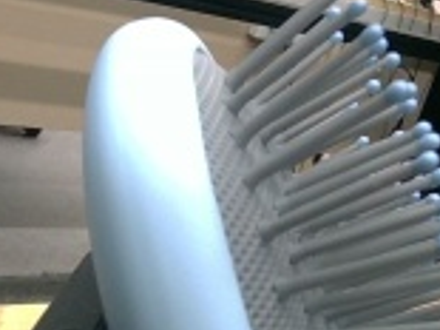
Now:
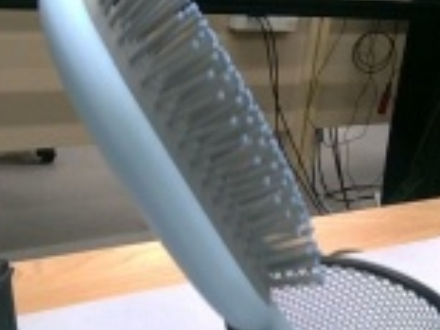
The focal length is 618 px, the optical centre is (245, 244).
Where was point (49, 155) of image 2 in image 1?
[35, 131]
